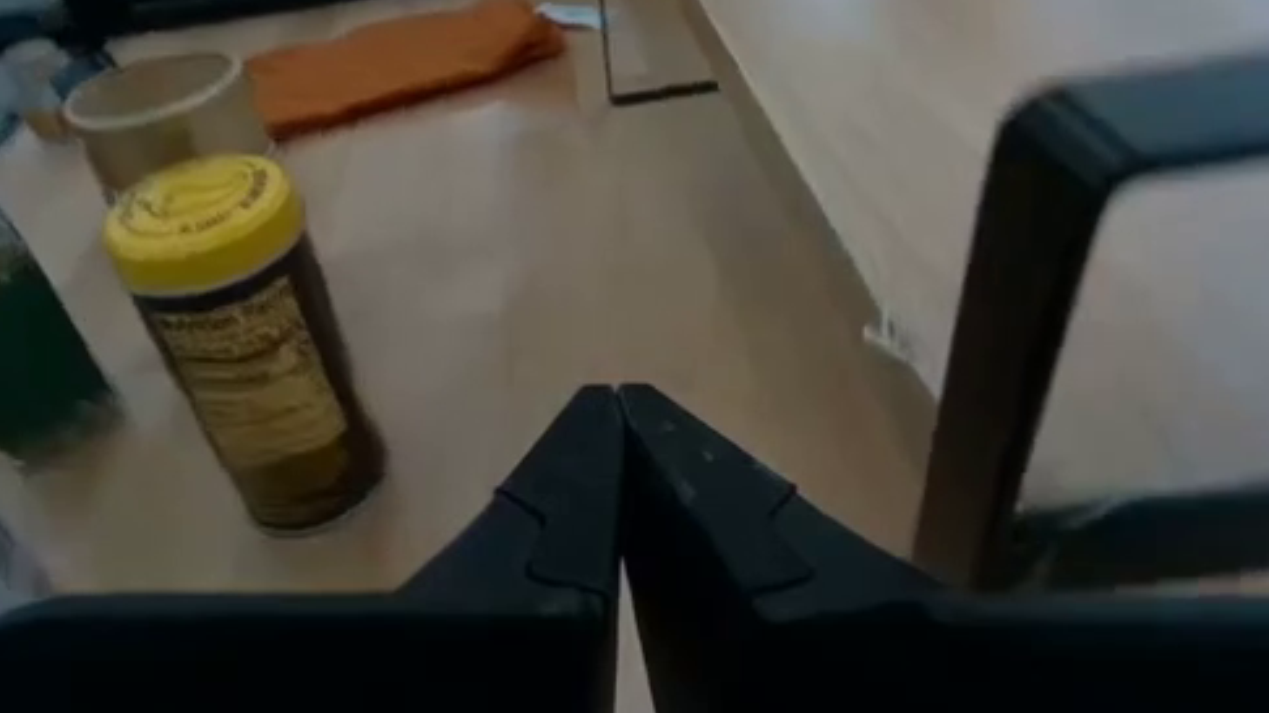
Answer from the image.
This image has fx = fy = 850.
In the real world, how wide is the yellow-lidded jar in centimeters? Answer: 4.5
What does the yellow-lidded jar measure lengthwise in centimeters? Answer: 11.3
